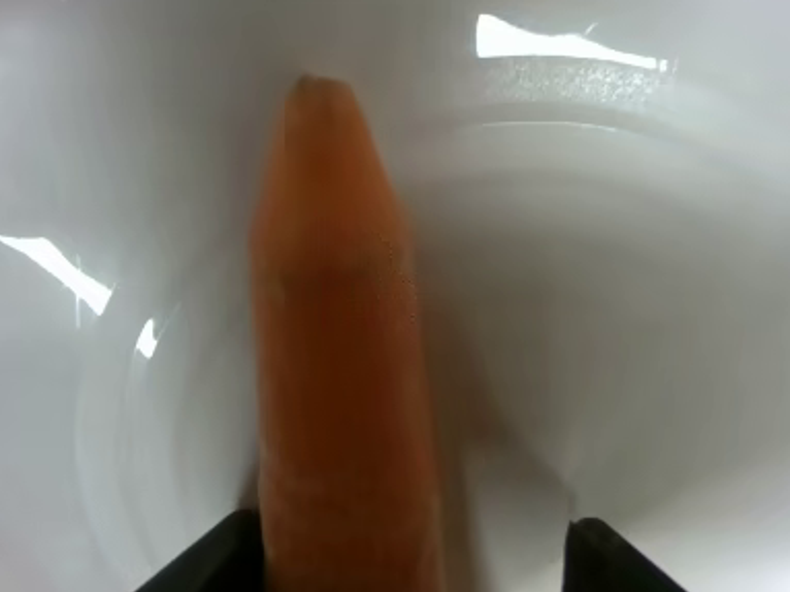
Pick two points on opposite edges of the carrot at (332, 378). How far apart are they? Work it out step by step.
Real size ≈ 2.0 cm
Edges: (258, 381), (425, 376)
Apparent size = √((425 - 258)² + (381 - 376)²) = 167 px
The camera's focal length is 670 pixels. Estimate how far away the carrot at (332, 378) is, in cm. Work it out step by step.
Depth = focal length · real size / apparent size = 670 · 2.0 / 167 = 8.0 cm
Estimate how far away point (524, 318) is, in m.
0.086
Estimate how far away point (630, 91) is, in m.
0.074
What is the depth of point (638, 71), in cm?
7.3
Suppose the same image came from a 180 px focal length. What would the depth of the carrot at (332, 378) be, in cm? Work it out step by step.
Depth = focal length · real size / apparent size = 180 · 2.0 / 167 = 2.2 cm
